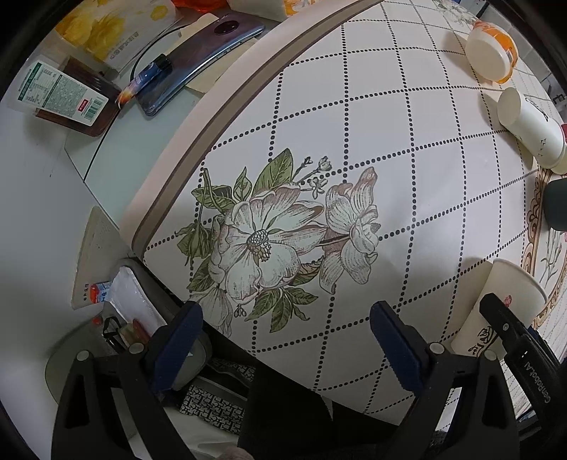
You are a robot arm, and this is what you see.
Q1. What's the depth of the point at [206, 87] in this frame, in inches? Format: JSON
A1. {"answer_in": 6.4}

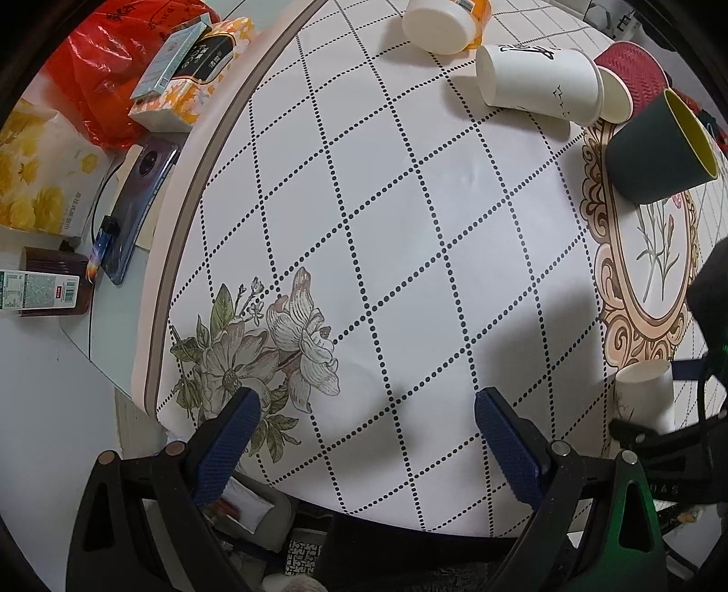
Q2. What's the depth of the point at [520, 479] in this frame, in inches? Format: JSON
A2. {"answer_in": 2.6}

